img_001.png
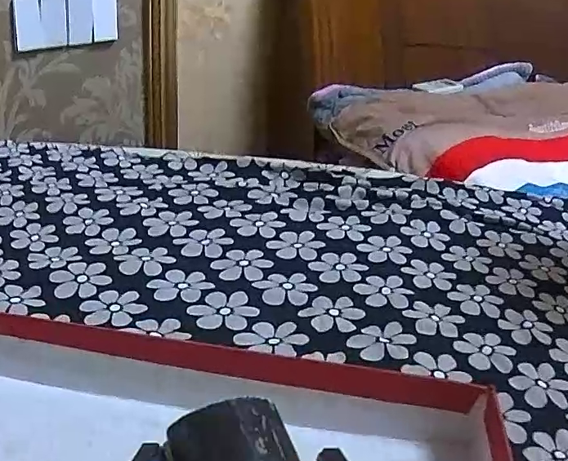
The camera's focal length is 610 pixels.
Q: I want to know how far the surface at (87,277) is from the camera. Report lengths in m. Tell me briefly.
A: Somewhere near 0.362 m.
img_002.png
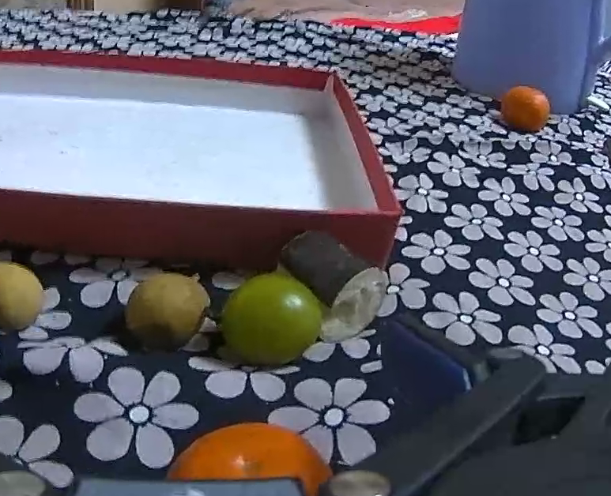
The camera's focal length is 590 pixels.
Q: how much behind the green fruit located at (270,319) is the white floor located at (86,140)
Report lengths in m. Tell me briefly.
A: Something like 0.137 m.
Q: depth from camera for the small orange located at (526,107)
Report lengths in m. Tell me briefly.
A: Estimated at 0.461 m.
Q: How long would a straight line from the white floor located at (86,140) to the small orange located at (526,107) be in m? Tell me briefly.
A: Around 0.347 m, point to point.
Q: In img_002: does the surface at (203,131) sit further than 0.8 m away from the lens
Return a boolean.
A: False
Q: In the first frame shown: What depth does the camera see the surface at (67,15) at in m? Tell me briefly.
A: About 0.903 m.
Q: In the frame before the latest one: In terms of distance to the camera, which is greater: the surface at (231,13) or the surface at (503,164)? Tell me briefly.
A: Probably the surface at (231,13).
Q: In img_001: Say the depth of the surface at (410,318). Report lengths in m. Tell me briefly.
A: Close to 0.349 m.
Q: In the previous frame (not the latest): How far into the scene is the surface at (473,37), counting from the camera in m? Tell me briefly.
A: The depth is 1.386 m.
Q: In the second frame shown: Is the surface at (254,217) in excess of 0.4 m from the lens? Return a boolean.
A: False
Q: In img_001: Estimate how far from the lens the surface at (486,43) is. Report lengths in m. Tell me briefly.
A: Close to 1.419 m.
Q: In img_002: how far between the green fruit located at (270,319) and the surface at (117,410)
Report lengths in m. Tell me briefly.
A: It's about 0.060 m.
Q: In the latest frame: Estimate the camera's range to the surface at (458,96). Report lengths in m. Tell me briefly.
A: 0.526 m or so.
